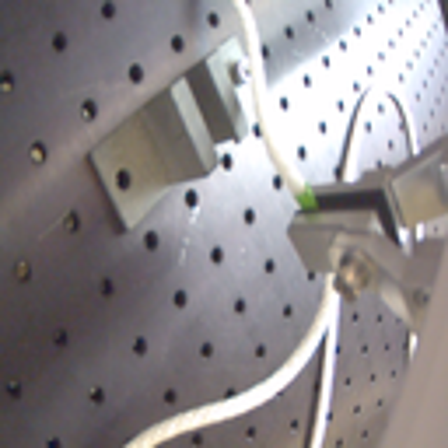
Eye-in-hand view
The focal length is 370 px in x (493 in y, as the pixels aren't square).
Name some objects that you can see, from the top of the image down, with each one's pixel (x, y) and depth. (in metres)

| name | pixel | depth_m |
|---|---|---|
| metal bracket | [215, 82] | 0.139 |
| white cable | [355, 138] | 0.236 |
| metal bracket | [166, 141] | 0.145 |

